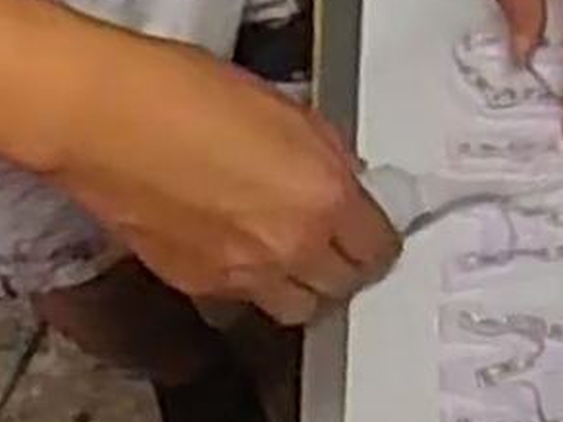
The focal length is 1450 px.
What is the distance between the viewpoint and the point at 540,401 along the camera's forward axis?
1.999 ft

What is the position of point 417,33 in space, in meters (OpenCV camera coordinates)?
(0.067, -0.087, 0.714)

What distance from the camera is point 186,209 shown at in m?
0.516

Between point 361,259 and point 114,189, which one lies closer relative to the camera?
point 114,189

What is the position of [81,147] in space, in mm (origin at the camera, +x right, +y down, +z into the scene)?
(-68, -22, 503)

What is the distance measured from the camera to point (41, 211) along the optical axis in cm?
78.0

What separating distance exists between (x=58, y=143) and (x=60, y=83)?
0.074 ft

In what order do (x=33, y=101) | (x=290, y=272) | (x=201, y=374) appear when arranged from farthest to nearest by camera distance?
(x=201, y=374), (x=290, y=272), (x=33, y=101)

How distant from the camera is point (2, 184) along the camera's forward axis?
0.754 metres

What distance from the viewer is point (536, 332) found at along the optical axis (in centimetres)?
62.4

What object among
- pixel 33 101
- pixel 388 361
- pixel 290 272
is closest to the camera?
pixel 33 101

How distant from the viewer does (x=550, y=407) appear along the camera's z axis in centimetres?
60.8

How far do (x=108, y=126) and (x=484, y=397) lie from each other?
0.214m

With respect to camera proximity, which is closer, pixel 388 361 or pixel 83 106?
pixel 83 106

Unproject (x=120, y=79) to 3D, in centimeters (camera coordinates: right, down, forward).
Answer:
(-5.4, -4.4, 49.5)

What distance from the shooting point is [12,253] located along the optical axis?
81.8 centimetres

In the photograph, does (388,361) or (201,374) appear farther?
(201,374)

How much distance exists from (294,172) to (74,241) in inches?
12.69

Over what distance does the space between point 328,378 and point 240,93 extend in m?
0.154

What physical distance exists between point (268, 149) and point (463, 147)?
181mm

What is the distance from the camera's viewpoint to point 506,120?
0.678 m

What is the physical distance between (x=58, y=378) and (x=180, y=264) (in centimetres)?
96.2

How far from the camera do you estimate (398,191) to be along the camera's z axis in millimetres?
609
